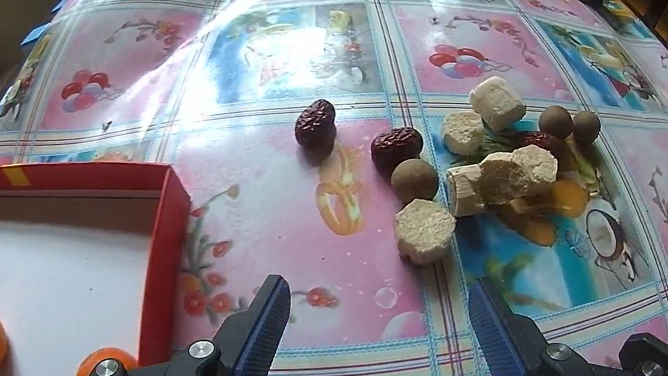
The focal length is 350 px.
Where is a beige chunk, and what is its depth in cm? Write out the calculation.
Position in the image: (424, 225)
Edge pixels: (412, 262), (431, 201)
Size in the image = √((431 - 412)² + (262 - 201)²) = 64 px
Physical size ≈ 2.9 cm
Distance = focal length · physical size / size in the image = 350 · 2.9 / 64 = 15.9 cm
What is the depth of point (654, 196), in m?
0.19
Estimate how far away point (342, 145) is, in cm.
18.7
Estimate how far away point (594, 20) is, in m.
0.33
